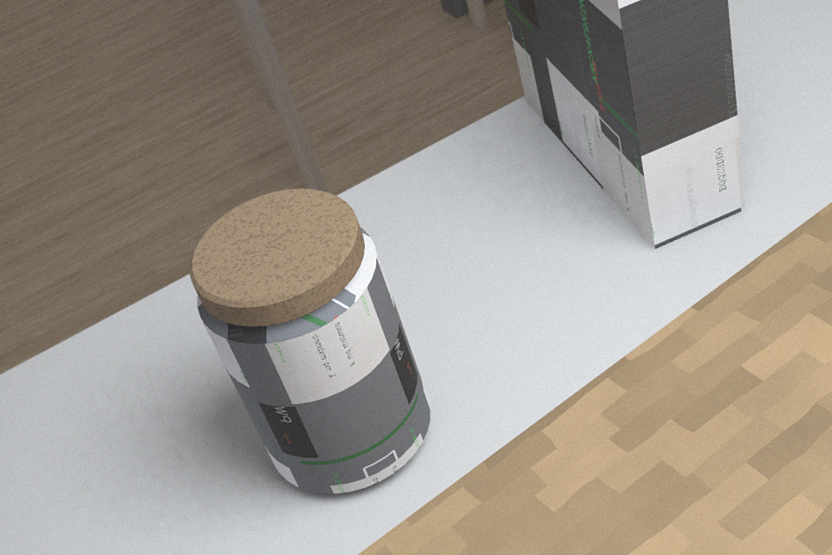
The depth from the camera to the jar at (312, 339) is 0.504 m.
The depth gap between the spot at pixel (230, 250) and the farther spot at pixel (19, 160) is 1.645 m.
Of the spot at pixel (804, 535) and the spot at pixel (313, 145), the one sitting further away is the spot at pixel (313, 145).
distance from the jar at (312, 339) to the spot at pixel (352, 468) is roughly 0.082 m
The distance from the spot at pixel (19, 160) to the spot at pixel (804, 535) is 1.906 m.
